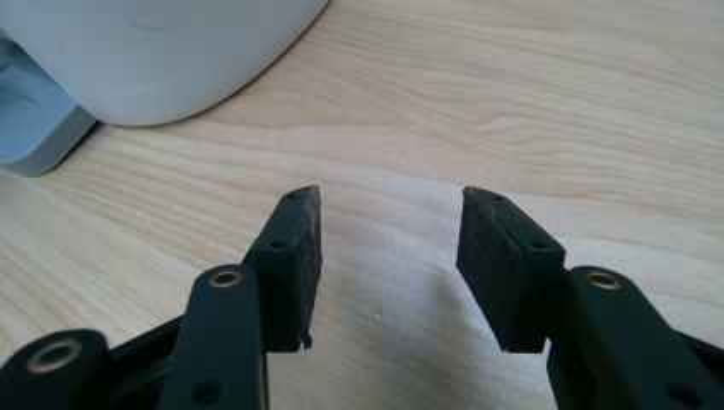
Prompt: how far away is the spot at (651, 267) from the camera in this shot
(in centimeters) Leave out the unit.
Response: 11.8

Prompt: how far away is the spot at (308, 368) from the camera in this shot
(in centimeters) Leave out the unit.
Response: 10.6

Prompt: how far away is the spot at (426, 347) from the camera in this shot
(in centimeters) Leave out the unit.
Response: 10.8

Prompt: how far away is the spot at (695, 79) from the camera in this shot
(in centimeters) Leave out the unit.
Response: 16.1

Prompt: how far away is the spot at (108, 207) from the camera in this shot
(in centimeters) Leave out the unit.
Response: 13.7

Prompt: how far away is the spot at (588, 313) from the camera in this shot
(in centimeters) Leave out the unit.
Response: 6.0

